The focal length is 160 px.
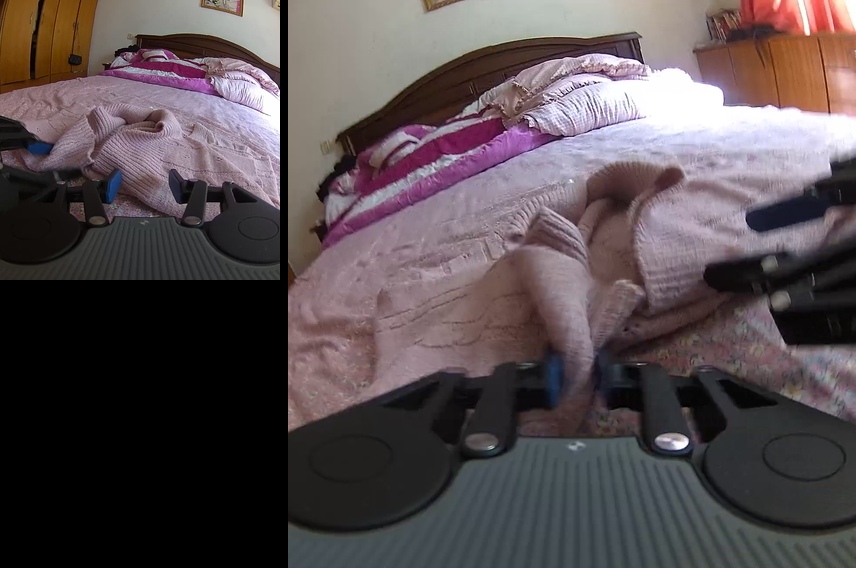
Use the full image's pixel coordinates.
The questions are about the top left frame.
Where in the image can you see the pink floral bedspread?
(210, 112)

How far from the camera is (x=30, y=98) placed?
49.0 cm

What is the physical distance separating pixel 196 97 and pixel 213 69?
0.75m

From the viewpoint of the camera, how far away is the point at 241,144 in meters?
0.36

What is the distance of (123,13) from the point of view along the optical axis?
1951 mm

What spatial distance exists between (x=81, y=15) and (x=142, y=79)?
192.6 cm

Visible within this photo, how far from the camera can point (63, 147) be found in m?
0.18

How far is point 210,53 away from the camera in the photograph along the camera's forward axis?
169.1 centimetres

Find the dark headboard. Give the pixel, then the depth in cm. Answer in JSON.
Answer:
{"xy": [199, 45], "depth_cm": 170.3}

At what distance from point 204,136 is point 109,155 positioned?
9.22 inches

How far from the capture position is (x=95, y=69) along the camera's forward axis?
256.4cm

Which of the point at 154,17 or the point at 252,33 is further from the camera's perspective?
the point at 154,17

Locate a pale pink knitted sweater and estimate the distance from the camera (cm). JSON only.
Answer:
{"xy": [141, 148], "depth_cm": 20.6}

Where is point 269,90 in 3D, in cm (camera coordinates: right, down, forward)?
(108.9, -40.7, 97.5)

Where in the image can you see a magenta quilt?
(167, 73)

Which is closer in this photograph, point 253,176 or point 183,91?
point 253,176

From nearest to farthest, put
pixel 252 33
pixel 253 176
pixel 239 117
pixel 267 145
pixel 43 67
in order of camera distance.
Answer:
pixel 253 176 < pixel 267 145 < pixel 239 117 < pixel 252 33 < pixel 43 67

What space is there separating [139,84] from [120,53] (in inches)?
50.74

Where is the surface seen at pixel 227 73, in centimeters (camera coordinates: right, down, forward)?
(66.5, -50.5, 103.0)

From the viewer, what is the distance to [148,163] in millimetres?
191

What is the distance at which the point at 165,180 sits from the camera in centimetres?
18.1
